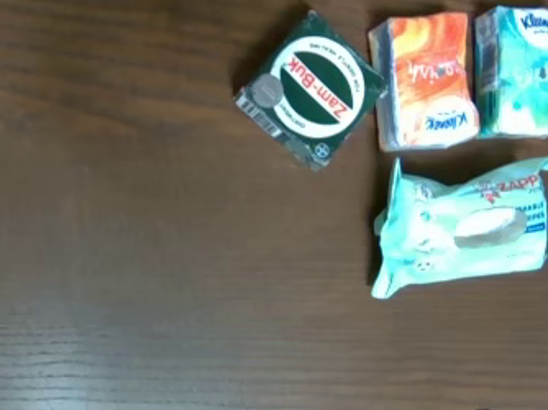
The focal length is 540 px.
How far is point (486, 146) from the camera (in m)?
0.34
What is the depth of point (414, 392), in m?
0.34
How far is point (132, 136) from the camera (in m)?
0.31
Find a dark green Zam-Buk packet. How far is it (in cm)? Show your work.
Position in the image: (315, 89)
Endpoints: (274, 136), (352, 50)
Size in pixels = √((352 - 274)² + (136 - 50)²) = 116 px
Actual size ≈ 6.5 cm
Distance from the camera = focal length × actual size / size in pixels = 540 × 6.5 / 116 = 30.3 cm
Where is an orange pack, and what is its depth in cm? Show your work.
Position in the image: (429, 113)
Endpoints: (418, 17), (430, 146)
Size in pixels = √((430 - 418)² + (146 - 17)²) = 130 px
Actual size ≈ 7.3 cm
Distance from the camera = focal length × actual size / size in pixels = 540 × 7.3 / 130 = 30.3 cm
